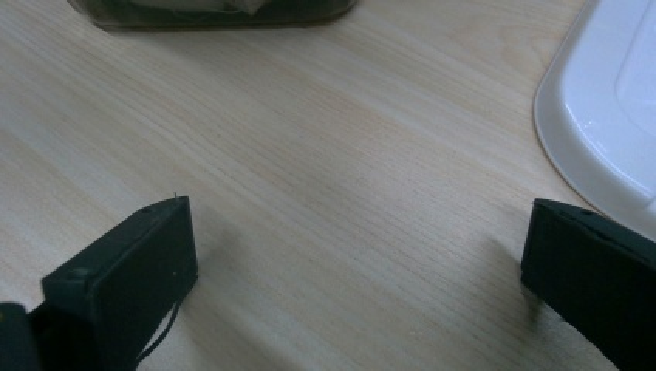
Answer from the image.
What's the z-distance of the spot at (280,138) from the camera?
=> approx. 11.8 cm
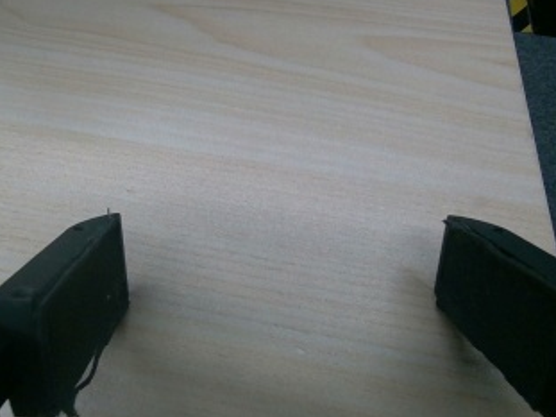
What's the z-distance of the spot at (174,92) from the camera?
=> approx. 13.6 cm
